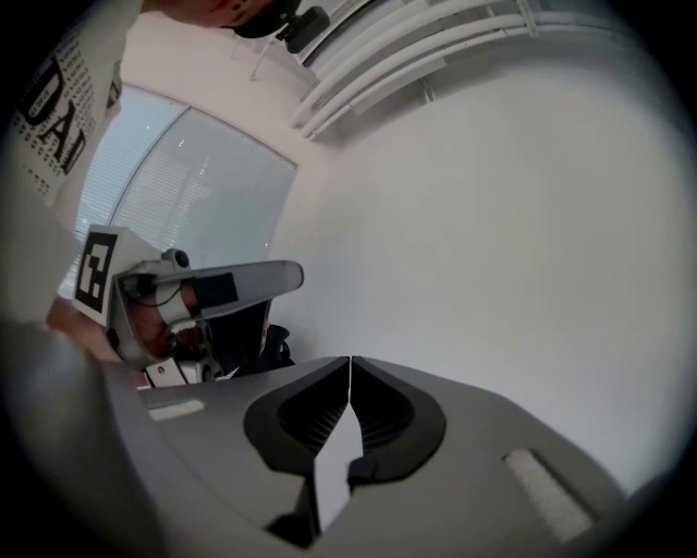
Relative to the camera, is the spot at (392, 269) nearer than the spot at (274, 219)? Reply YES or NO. YES.
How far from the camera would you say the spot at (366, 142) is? About 1155 millimetres.
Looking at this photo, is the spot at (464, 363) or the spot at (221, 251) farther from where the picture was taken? The spot at (221, 251).
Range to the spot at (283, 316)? About 1184 millimetres.
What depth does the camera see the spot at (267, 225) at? About 1133 millimetres.
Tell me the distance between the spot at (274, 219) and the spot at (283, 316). About 747 millimetres.
